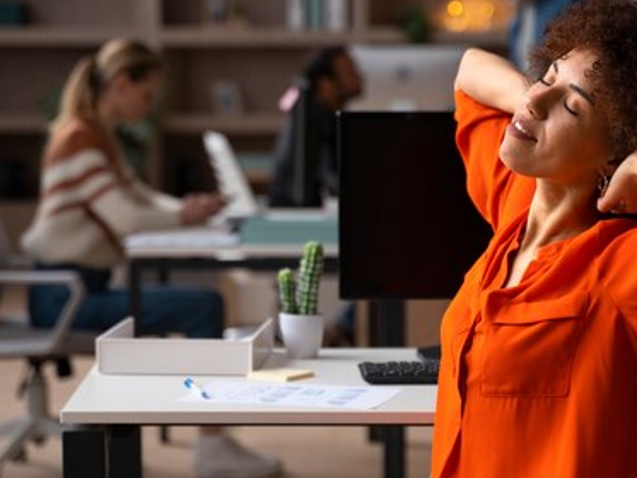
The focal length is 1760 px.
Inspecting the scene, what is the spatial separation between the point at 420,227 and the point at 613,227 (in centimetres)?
93

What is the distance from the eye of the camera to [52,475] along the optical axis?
15.6ft

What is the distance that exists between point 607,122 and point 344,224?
99 cm

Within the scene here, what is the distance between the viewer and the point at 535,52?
2.28 m

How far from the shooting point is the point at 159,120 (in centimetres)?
917

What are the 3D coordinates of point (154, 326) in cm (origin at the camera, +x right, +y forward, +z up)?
(-44, 473, -24)

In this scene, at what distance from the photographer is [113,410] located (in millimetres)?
2492

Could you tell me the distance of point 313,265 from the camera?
3.05m

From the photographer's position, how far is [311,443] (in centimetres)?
510

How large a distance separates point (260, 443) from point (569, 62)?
307 cm

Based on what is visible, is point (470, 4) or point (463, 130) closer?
point (463, 130)

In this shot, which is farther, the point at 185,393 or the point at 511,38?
the point at 511,38

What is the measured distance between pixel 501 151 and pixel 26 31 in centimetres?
728

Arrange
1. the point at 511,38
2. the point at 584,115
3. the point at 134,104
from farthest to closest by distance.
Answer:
the point at 511,38, the point at 134,104, the point at 584,115

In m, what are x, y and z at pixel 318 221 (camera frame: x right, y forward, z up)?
(0.00, 4.91, 0.05)

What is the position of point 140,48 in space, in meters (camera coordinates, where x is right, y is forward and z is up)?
(-0.51, 5.03, 0.55)

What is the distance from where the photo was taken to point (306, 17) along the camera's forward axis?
364 inches

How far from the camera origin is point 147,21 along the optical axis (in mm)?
9155

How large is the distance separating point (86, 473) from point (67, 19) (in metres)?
7.38

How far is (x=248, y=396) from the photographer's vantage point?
261 centimetres

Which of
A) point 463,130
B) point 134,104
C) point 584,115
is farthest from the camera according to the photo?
point 134,104

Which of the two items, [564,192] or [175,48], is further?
[175,48]

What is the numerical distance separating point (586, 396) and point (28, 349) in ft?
8.60
